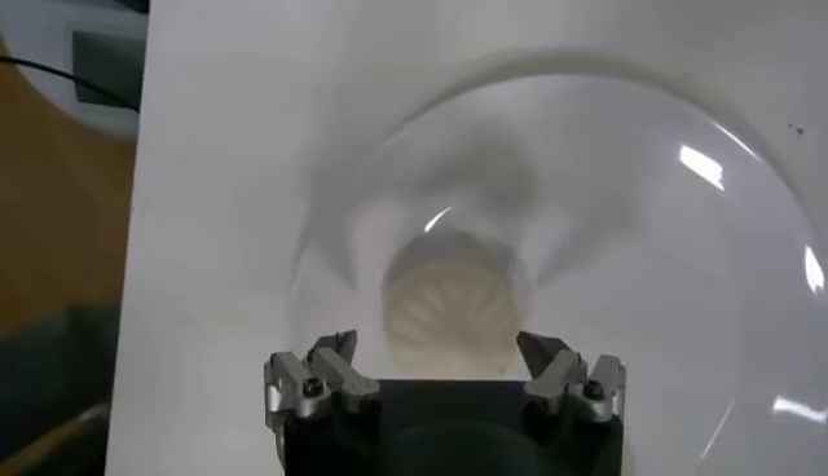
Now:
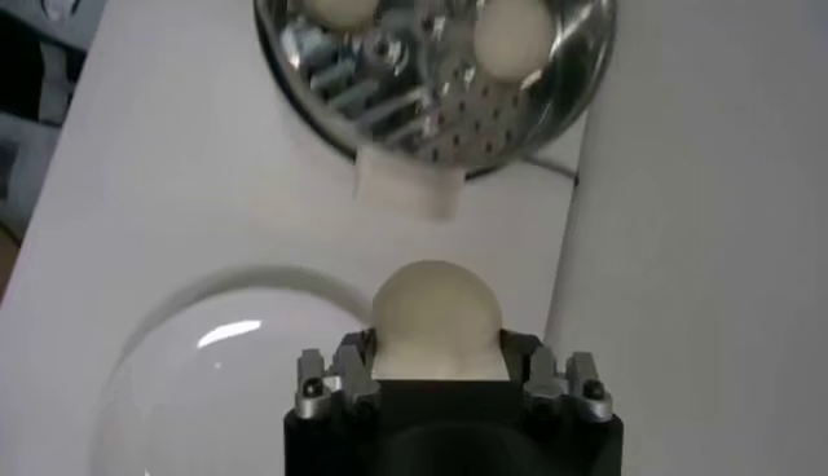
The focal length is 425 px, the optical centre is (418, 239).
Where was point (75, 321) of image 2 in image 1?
[239, 204]
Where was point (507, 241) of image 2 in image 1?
out of view
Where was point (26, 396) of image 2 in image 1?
[196, 319]
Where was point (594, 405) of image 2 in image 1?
on the gripper
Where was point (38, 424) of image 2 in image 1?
[217, 361]
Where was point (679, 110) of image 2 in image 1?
out of view
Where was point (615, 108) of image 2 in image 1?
out of view
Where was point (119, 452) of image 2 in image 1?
hidden
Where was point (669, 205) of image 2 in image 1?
out of view
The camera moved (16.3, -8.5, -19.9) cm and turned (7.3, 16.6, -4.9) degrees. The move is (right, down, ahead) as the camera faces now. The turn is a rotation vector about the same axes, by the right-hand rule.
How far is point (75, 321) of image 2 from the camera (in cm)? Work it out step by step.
Same point in image 1: (239, 204)
Lens distortion: small
With the camera's turn undone = (239, 204) rotated by (-7.3, -16.6, 4.9) degrees = (72, 233)
Parallax in y = 233 - 321 = -88 px
Pixels from centre = 233 - 239 = -6 px
Depth = (focal length * move down - pixels from centre * move ahead) / parallax = (425 * (-8.5) - (-6) * (-19.9)) / (-88) = (-3612.5 - 119.4) / (-88) = -3731.9 / (-88) = 42.4 cm
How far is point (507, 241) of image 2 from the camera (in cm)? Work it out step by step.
Same point in image 1: out of view, so can't triangulate
Depth: about 54.9 cm
